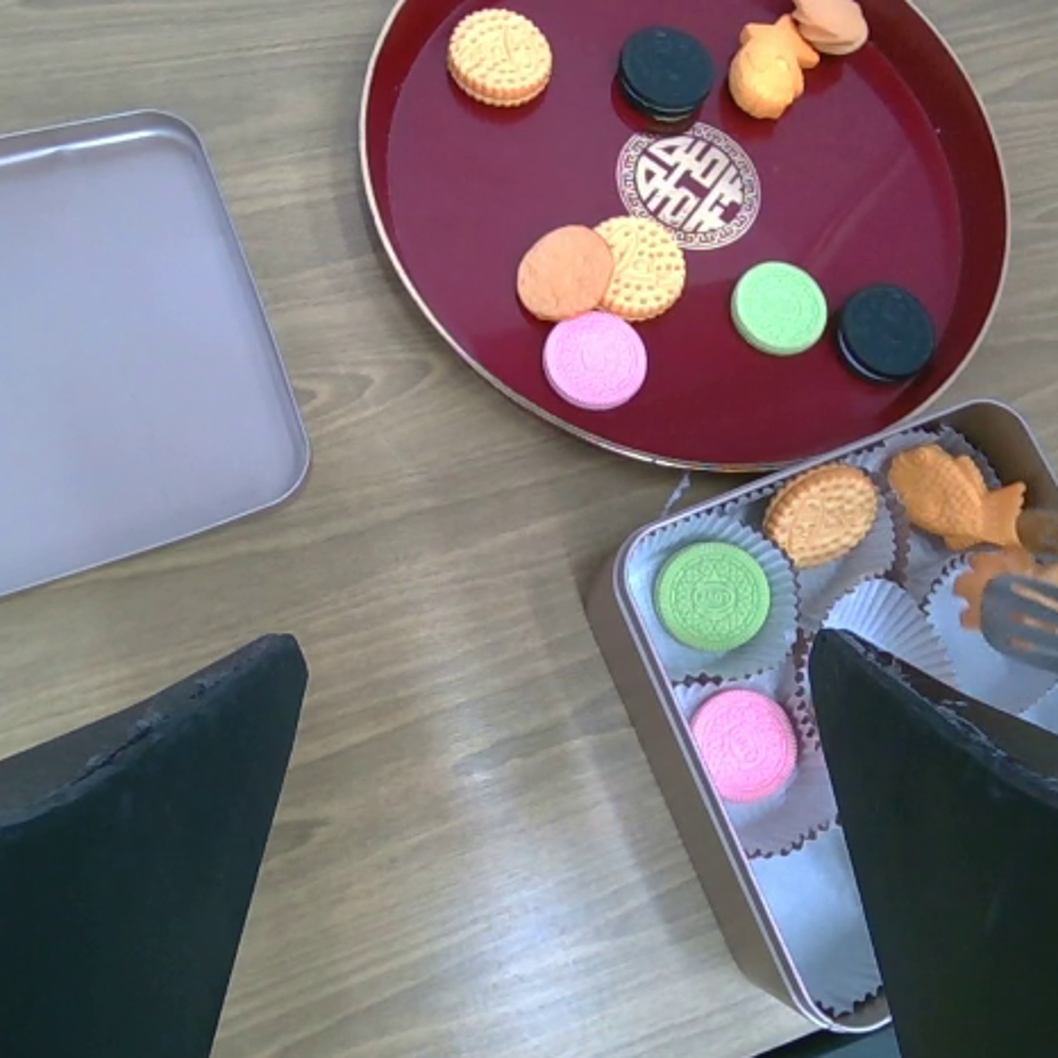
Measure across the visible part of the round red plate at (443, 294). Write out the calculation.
Actual size ≈ 28.6 cm
Edge pixels: (384, 232), (1006, 232)
Size in the image = 1006 − 384 = 622 px
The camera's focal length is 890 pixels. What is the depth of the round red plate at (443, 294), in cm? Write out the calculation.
Distance from the camera = focal length × actual size / size in the image = 890 × 28.6 / 622 = 40.9 cm
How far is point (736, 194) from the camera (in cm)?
41.3
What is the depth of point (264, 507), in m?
0.34
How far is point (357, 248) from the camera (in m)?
0.38
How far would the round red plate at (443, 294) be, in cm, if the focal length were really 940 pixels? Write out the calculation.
Distance from the camera = focal length × actual size / size in the image = 940 × 28.6 / 622 = 43.2 cm
